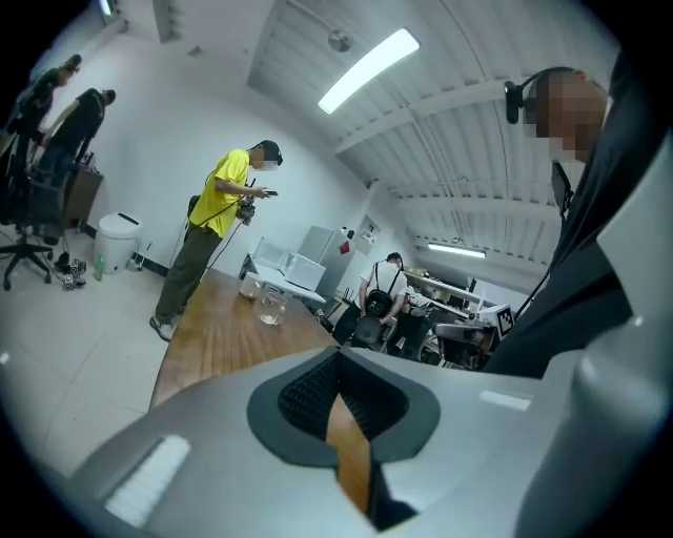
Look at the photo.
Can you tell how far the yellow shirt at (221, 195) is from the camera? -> around 88 centimeters
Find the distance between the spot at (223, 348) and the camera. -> around 31 centimeters
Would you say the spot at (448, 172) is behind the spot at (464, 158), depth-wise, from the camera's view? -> yes
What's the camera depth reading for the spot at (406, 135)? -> around 152 centimeters
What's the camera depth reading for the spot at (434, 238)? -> around 343 centimeters
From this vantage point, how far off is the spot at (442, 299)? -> around 311 centimeters
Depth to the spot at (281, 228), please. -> around 210 centimeters
